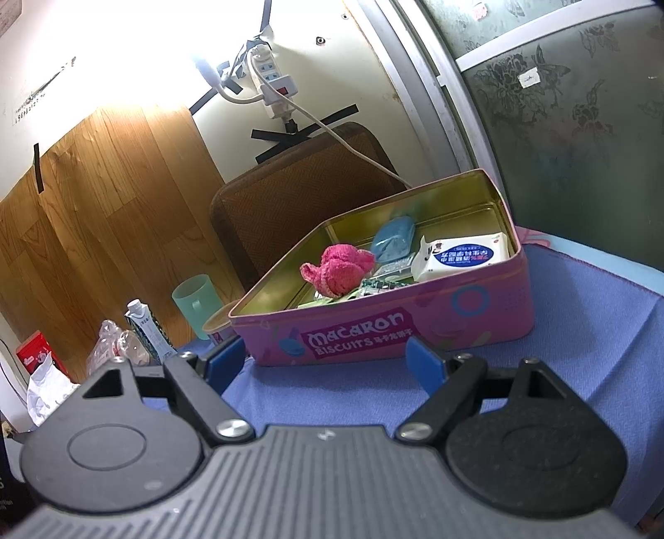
Question: Please tell me the depth of the spot at (x=242, y=149) as seen from the camera. (Unit: inches) Round it. Reply in plain English.
Answer: 22 inches or so.

Question: Range to the spot at (x=260, y=53) in inches? Round it. Reply in plain English.
Answer: Roughly 18 inches from the viewpoint.

Question: What distance is the spot at (x=257, y=127) from the camera at in inches? Round it. Reply in plain English.
Answer: It's roughly 21 inches from the lens.

Question: Distance from camera to the spot at (x=327, y=409): does it exceed 21 inches? (yes/no)
Answer: No.

Question: distance camera the spot at (x=262, y=273)
(Unit: inches) Round it. Reply in plain English.
Answer: 22 inches from the camera.

Question: If I'm looking through this camera, how far away is the spot at (x=321, y=295) in inches? Round it. Reply in plain English.
Answer: It's roughly 15 inches from the lens.

Question: Tell me the distance from the viewpoint to the spot at (x=496, y=276). (Unit: inches) Round it. Reply in plain English.
Answer: 7 inches or so.

